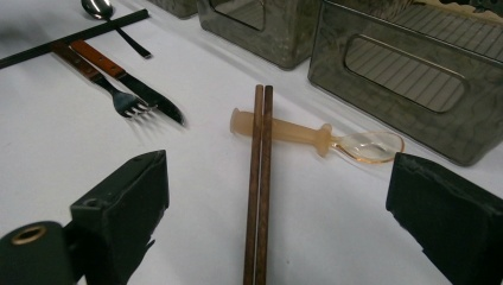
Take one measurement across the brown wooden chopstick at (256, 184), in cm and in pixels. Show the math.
Physical size ≈ 1.2 cm
Opposite edges: (249, 184), (268, 185)
Size in pixels = √((268 - 249)² + (185 - 184)²) = 19 px
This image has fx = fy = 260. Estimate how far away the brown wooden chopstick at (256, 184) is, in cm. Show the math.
Distance = focal length · physical size / size in pixels = 260 · 1.2 / 19 = 16.4 cm
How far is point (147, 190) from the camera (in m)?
0.07
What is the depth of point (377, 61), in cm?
26.9
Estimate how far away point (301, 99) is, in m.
0.24
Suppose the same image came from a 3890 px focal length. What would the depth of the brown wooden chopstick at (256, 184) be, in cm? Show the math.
Distance = focal length · physical size / size in pixels = 3890 · 1.2 / 19 = 245.7 cm
